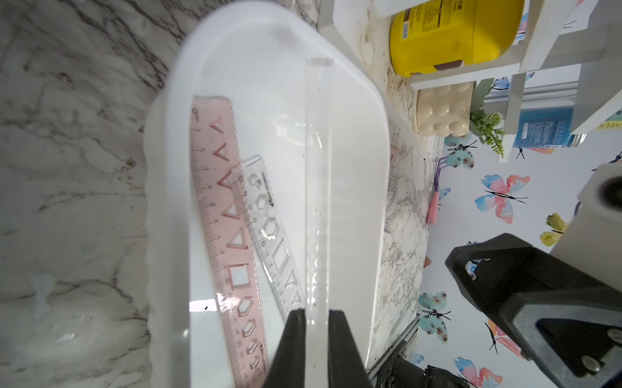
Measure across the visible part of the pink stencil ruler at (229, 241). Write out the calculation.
Physical size ≈ 3.0 cm
Endpoints: (206, 245), (251, 238)
Apparent size = √((251 − 206)² + (245 − 238)²) = 46 px
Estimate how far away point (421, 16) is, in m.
0.247
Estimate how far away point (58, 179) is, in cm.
8.5
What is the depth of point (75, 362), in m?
0.094
